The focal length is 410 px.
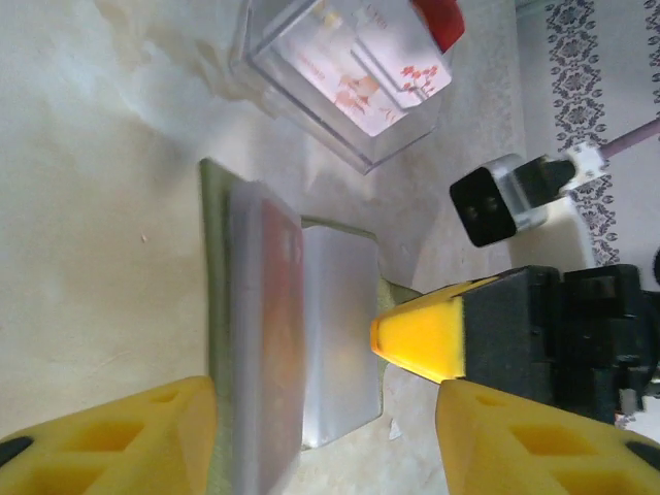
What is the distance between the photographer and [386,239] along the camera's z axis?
260 mm

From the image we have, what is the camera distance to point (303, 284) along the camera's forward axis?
18.2 centimetres

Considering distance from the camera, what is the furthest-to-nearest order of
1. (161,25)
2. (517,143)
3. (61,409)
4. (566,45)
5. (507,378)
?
1. (566,45)
2. (517,143)
3. (507,378)
4. (161,25)
5. (61,409)

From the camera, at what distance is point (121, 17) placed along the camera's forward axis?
133mm

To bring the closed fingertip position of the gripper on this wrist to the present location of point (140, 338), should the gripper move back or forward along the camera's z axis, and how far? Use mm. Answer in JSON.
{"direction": "forward", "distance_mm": 36}

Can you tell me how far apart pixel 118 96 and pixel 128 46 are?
0.019 m

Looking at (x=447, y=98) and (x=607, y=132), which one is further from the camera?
(x=607, y=132)

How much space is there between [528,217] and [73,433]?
20.4cm

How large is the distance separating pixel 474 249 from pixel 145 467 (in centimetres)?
38.6

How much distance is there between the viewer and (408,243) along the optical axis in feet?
0.938

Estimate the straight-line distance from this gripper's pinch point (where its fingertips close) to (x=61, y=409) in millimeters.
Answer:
75

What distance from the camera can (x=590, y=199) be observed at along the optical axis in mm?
654

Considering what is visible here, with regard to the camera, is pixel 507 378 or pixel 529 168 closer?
pixel 507 378

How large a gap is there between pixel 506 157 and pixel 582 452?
171 mm

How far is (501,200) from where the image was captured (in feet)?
0.677

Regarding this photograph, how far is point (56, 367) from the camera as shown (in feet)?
0.360

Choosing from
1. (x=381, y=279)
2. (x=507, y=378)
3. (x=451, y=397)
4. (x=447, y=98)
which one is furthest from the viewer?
(x=447, y=98)

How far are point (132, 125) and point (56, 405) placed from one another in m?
0.087

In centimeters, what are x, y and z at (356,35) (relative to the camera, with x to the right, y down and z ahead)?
(1.5, -9.8, 18.3)

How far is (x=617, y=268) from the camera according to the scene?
0.168 metres

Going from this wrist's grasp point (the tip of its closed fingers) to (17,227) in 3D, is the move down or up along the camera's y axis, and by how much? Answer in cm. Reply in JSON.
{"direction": "up", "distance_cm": 4.0}

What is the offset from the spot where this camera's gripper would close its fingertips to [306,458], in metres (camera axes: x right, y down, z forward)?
(-0.008, 0.061, 0.091)

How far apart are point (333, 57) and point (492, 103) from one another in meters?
0.388

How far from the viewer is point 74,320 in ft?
0.375

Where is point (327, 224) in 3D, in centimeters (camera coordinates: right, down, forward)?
(0.2, -1.4, 21.0)

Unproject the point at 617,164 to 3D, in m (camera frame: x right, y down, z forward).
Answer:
(0.467, -0.137, 0.637)

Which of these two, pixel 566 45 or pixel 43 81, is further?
pixel 566 45
